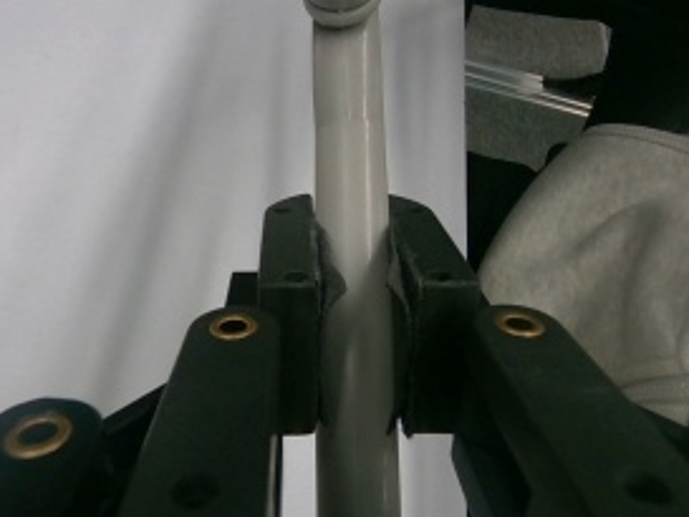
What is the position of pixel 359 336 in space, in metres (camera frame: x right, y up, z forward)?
(0.002, -0.014, 0.095)

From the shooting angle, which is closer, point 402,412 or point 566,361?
point 566,361

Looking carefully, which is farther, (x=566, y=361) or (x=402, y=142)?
(x=402, y=142)

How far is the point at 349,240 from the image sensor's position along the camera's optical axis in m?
0.10

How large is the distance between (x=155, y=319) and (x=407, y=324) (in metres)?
0.19

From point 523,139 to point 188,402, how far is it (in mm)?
1357

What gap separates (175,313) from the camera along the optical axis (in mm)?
252

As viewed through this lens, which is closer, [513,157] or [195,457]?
[195,457]

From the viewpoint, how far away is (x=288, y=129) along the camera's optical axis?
0.32 metres

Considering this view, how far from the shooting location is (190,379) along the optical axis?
67mm

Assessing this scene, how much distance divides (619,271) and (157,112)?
11.07 inches

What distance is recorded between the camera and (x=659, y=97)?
45.4cm

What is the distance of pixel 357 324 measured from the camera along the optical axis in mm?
96

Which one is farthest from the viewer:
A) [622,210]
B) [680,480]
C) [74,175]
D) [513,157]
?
[513,157]

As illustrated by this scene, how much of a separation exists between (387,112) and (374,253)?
0.26 m

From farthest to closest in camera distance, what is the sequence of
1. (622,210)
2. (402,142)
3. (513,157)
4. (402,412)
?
(513,157), (622,210), (402,142), (402,412)

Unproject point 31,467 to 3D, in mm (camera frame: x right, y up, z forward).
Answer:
(-33, -22, 54)

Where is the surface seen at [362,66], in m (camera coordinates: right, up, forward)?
(0.003, 0.039, 0.112)

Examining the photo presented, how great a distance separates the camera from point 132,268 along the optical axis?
0.845ft

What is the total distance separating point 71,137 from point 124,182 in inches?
1.62

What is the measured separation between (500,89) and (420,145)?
114.9 centimetres

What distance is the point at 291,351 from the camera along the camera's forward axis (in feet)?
0.28

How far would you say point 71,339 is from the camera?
0.24 meters
